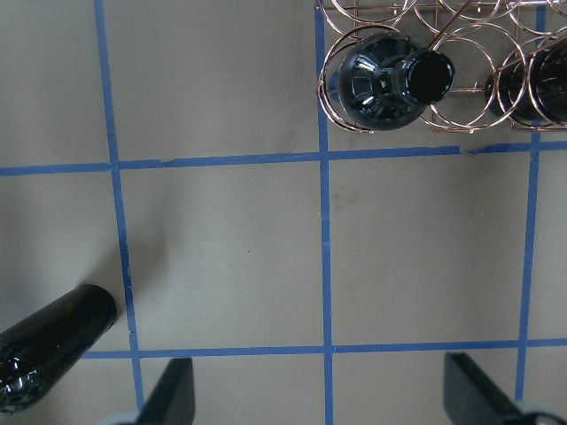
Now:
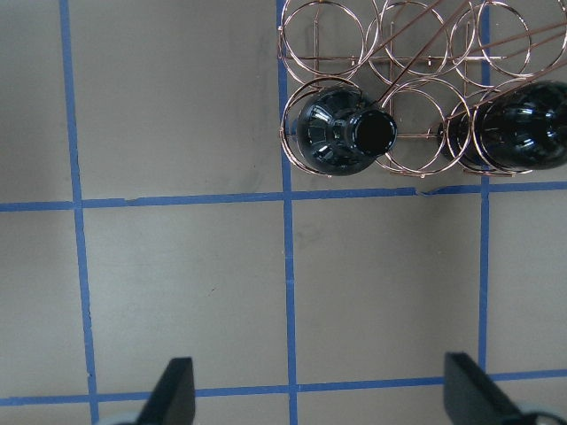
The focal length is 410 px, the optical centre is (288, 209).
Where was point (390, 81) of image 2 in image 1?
[437, 30]
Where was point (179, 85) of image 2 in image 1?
[212, 41]
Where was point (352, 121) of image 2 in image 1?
[404, 66]
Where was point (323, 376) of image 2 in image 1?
[359, 338]
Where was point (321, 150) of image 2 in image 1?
[365, 102]
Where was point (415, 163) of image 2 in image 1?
[462, 119]
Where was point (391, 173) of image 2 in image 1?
[434, 131]
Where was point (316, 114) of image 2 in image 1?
[360, 64]
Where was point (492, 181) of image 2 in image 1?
[543, 139]
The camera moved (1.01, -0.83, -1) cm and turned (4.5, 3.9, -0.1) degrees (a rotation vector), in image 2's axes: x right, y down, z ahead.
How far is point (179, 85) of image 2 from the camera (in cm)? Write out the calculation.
Same point in image 1: (212, 41)
Lens distortion: small
Without the rotation = (212, 41) rotated by (-4.5, -3.9, 0.1) degrees = (186, 75)
Disparity in y = 75 − 85 = -10 px
Pixels from centre = 75 − 209 = -134 px
Depth = (focal length × move down − pixels from centre × move ahead) / disparity = (410 × (-0.83) − (-134) × (-1)) / (-10) = (-340.3 − 134) / (-10) = -474.3 / (-10) = 47.4 cm
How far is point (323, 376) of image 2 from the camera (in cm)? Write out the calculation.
Same point in image 1: (359, 338)
Lens distortion: small
Without the rotation = (359, 338) rotated by (-4.5, -3.9, 0.1) degrees = (332, 373)
Disparity in x = 332 − 323 = 9 px, too small to triangulate
Depth ≈ 50.6 cm
